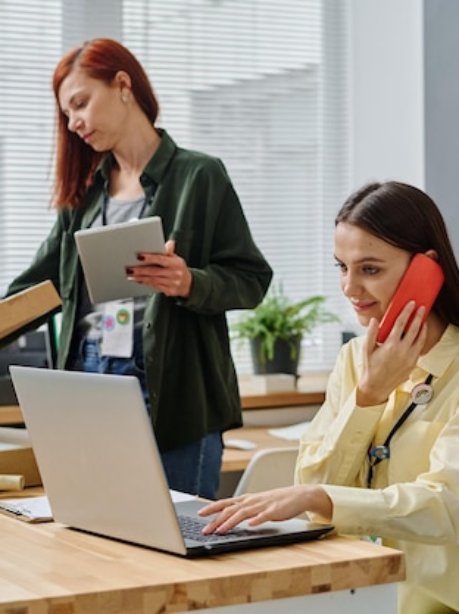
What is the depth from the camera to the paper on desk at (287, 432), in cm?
400.8
